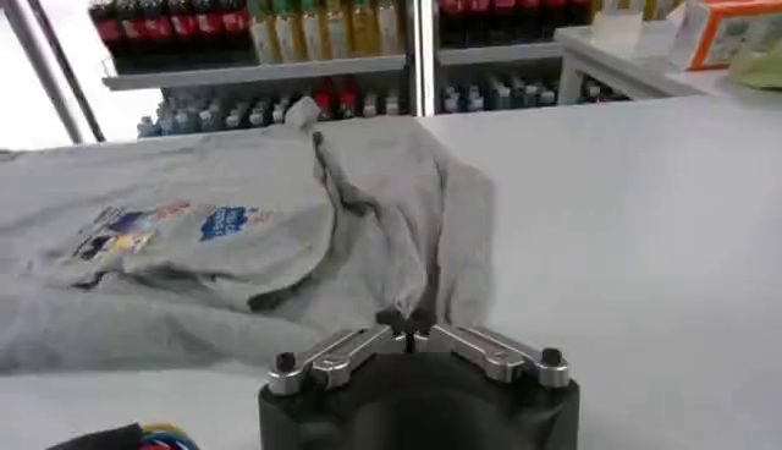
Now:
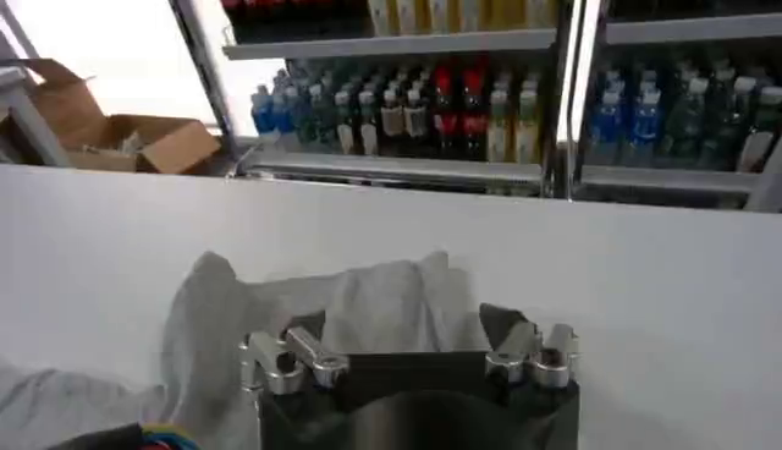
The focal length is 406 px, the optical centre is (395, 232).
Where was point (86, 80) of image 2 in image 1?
out of view
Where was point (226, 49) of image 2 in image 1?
[106, 80]
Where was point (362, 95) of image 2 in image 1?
[251, 117]
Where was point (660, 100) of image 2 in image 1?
[484, 103]
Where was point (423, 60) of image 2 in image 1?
[300, 88]
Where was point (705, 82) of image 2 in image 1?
[508, 89]
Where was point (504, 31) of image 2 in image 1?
[366, 57]
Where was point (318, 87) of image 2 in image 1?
[207, 112]
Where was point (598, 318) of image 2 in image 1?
[457, 147]
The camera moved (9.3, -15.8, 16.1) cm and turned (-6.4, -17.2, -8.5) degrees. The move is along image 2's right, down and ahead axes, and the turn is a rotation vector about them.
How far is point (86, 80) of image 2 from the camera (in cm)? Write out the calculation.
In image 1: out of view, so can't triangulate
Depth by eye ≈ 225.6 cm
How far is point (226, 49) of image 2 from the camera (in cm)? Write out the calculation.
In image 1: (106, 80)
Lens distortion: small
With the camera's turn undone = (106, 80) rotated by (6.4, 17.2, 8.5) degrees = (277, 22)
Parallax in x = 277 − 226 = 51 px
Pixels from centre = 277 − 395 = -118 px
Depth = (focal length × move right − pixels from centre × move ahead) / parallax = (406 × 9.3 − (-118) × 16.1) / 51 = (3775.8 − (-1899.8)) / 51 = 5675.6 / 51 = 111.3 cm
